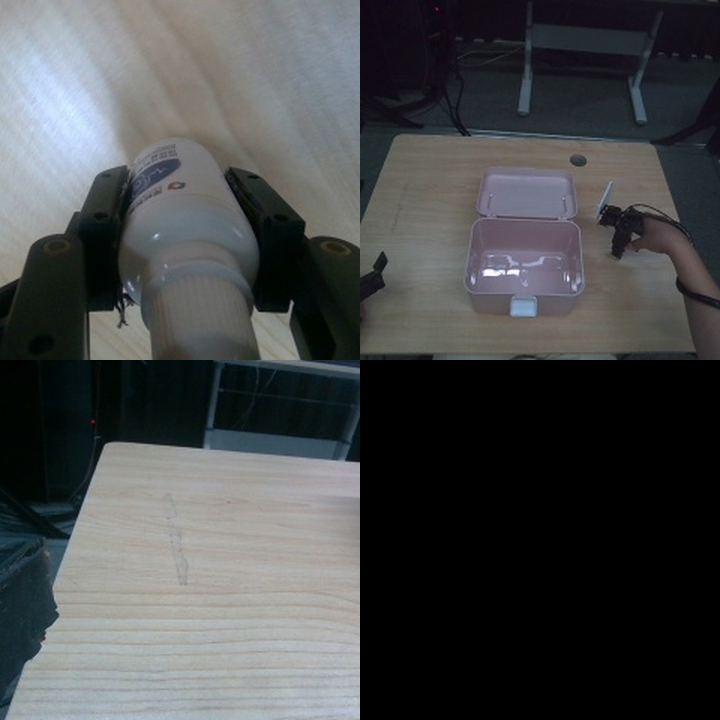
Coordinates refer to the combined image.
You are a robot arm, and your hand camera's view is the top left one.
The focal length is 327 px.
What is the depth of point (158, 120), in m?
0.12
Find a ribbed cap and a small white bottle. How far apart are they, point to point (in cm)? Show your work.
Ribbed cap: at (201, 318), depth ~ 5.5 cm
Small white bottle: at (189, 225), depth ~ 7.0 cm
Difference across the image ~ 1.4 cm
Depth difference = 7.0 - 5.5 = 1.5 cm
Straight-line distance = sqrt(difference across the image**2 + depth difference**2) = sqrt(1.4**2 + 1.5**2) = 2.1 cm
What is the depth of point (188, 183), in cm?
7.8
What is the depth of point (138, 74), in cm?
11.0
